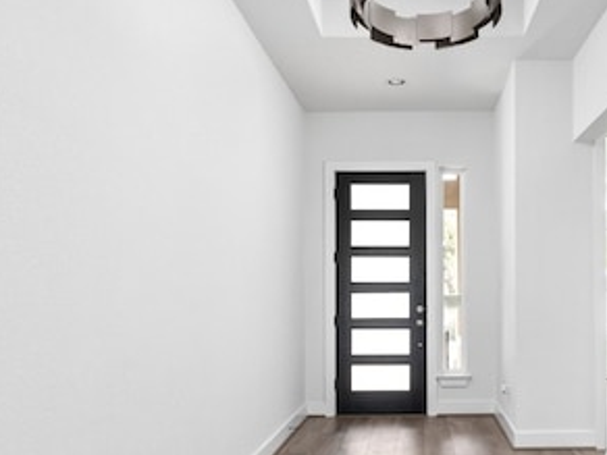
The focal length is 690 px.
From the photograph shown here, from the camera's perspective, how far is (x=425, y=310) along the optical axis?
6.12 m

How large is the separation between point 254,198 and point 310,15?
116 cm

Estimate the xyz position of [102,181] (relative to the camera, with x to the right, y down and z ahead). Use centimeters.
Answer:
(-62, -14, 236)

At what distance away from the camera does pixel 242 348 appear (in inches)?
159

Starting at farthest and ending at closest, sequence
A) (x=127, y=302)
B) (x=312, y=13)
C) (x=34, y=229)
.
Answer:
(x=312, y=13) → (x=127, y=302) → (x=34, y=229)

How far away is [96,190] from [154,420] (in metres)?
0.95

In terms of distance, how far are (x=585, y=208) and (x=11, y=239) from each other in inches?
153

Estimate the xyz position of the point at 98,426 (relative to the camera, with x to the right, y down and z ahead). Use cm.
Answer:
(-63, 63, 227)

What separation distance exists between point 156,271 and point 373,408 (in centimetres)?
383

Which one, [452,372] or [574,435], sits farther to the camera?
[452,372]

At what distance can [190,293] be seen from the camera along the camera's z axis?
3.18 metres

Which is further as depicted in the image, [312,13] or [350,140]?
[350,140]

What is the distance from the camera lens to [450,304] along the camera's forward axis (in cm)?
622

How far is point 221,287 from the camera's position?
3669 millimetres

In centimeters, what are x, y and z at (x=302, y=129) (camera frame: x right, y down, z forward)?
(2, -87, 630)

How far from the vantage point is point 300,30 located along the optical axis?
14.5 ft

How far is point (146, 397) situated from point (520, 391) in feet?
9.58

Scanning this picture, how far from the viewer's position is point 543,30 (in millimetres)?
4207

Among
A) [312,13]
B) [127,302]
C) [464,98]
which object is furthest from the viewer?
[464,98]

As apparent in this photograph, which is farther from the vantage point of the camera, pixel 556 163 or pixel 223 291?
pixel 556 163

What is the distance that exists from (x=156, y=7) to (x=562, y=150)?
9.92 feet

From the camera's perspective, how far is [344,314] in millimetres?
6254

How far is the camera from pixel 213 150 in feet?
11.7
